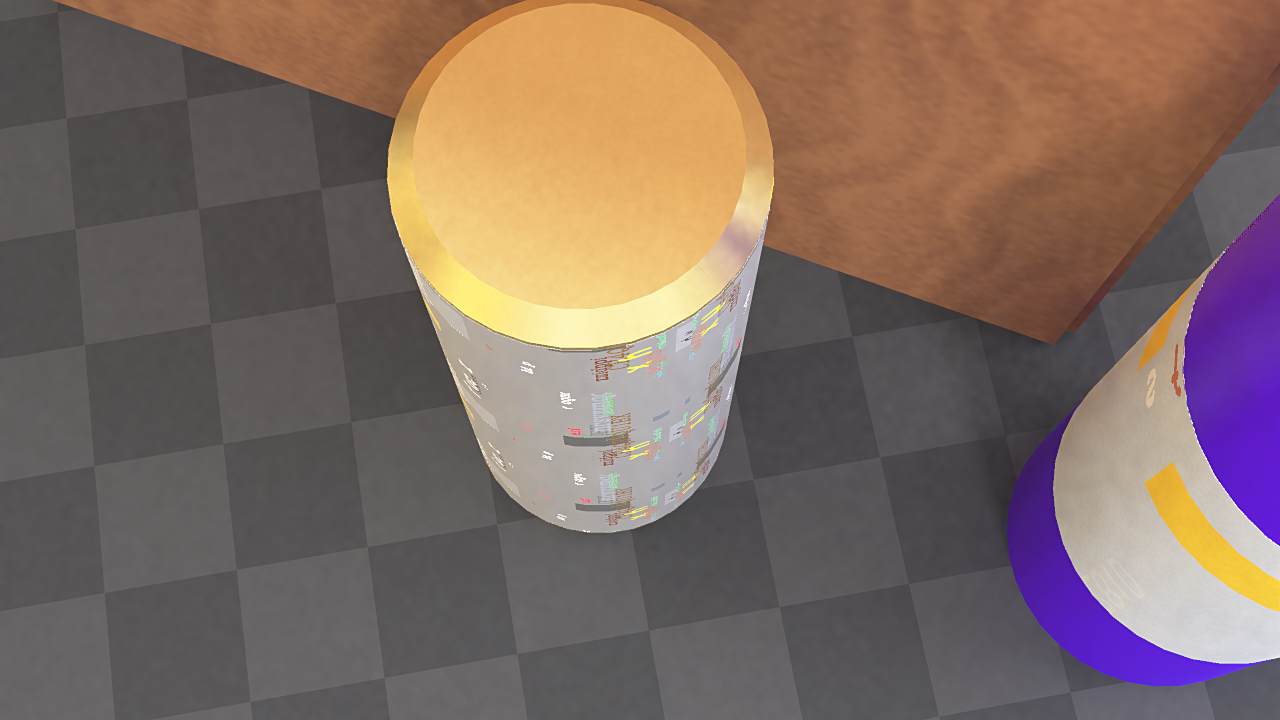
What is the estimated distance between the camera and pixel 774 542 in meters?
0.338

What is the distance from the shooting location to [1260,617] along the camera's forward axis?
0.821 ft

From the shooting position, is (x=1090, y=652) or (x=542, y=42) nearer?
(x=542, y=42)

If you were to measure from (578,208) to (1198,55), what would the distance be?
3.66 inches

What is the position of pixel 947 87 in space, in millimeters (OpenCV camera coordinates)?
(51, -45, 266)

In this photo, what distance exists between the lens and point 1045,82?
10.00 inches

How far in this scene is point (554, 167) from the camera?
217 millimetres

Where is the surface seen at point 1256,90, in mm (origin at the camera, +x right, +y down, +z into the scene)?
(90, -39, 235)

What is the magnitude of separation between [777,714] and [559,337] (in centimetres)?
14.2

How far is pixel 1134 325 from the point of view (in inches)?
13.86

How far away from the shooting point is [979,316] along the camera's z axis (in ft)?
1.152

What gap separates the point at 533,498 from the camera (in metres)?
0.317

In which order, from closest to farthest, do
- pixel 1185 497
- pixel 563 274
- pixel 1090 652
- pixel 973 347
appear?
pixel 563 274 < pixel 1185 497 < pixel 1090 652 < pixel 973 347

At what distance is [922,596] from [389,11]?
0.524 feet

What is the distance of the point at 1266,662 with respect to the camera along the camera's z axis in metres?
0.331

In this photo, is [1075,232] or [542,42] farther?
[1075,232]

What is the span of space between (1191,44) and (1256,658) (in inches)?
4.52
